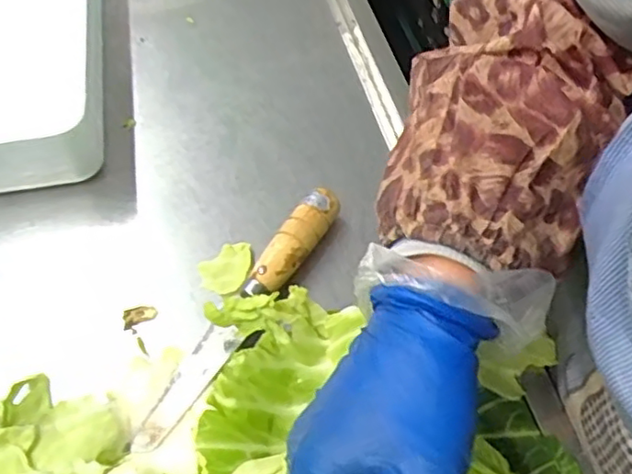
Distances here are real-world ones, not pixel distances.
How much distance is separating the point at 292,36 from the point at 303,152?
5.43 inches

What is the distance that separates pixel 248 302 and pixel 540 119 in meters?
0.178

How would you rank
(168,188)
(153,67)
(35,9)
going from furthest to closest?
(35,9) > (153,67) > (168,188)

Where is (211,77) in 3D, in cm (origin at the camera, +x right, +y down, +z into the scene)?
(-8.6, -13.1, 52.3)

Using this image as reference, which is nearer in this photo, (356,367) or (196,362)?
(356,367)

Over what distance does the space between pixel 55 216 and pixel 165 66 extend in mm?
162

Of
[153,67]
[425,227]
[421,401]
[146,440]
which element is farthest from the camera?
[153,67]

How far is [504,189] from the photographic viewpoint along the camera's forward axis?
0.866ft

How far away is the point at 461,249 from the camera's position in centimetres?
25.5

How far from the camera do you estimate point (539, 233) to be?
10.84 inches

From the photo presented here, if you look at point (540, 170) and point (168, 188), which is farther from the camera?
point (168, 188)

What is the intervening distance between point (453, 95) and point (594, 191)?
0.081 m

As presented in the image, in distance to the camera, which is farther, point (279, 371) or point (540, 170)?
point (279, 371)

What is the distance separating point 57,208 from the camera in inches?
17.71

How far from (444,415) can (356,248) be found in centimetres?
22.1

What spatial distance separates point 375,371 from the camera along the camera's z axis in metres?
0.240

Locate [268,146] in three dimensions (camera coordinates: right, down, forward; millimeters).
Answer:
(-36, -68, 481)

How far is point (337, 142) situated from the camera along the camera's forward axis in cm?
48.2

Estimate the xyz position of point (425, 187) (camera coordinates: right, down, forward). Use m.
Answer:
(0.047, -0.021, 0.271)

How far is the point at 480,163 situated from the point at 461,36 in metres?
0.133

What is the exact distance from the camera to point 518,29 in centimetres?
30.9

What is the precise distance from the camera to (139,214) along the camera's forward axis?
1.485 ft

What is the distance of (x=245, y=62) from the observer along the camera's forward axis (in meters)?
0.528
